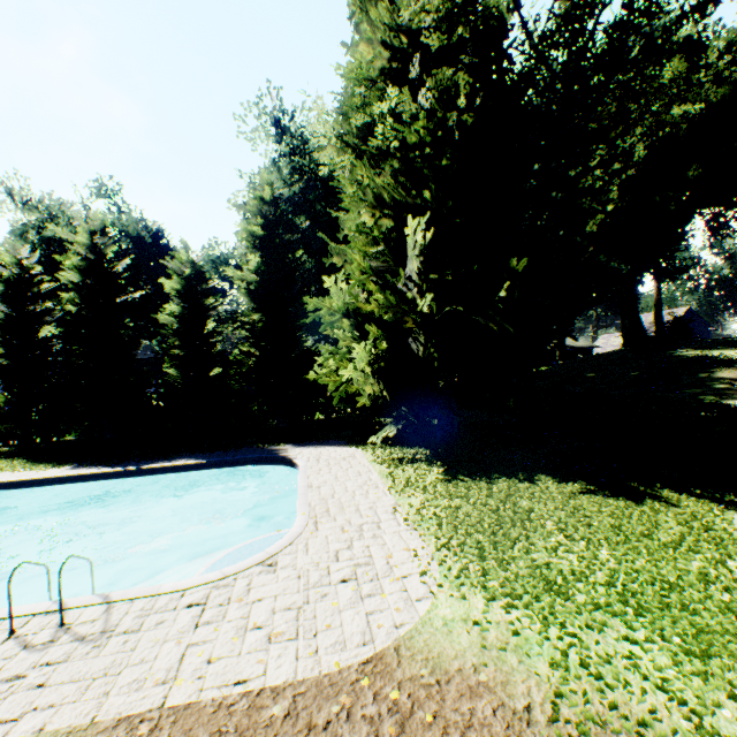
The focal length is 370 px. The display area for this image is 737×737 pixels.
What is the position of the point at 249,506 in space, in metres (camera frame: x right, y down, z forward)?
(-5.18, 5.97, 16.00)

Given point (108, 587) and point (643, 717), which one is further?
point (108, 587)

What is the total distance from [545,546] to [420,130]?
535 inches

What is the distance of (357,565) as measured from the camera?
22.6 ft

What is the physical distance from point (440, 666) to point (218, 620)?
336 cm

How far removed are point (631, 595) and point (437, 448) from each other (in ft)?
33.1

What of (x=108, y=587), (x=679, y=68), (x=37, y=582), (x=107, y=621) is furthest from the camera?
(x=679, y=68)

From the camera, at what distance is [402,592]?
602cm

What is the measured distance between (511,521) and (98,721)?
750 centimetres

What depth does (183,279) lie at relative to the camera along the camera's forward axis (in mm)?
23312

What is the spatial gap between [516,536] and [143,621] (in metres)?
6.77

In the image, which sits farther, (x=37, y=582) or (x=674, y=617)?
(x=37, y=582)

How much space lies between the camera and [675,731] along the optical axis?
11.7 feet

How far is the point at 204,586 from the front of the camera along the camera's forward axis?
257 inches

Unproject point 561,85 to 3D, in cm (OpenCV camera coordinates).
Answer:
(682, -1000, 1303)

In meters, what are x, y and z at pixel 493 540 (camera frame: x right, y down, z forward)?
(2.50, 3.45, 7.38)

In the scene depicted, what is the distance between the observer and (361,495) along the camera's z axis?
34.8 feet

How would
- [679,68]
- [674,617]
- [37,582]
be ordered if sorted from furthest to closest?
[679,68] → [37,582] → [674,617]

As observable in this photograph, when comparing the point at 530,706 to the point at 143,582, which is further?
the point at 143,582

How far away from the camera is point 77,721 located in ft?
13.4

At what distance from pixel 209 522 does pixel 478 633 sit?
12.7 m

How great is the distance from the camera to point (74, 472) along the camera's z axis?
50.0 feet

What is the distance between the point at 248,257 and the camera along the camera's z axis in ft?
79.7
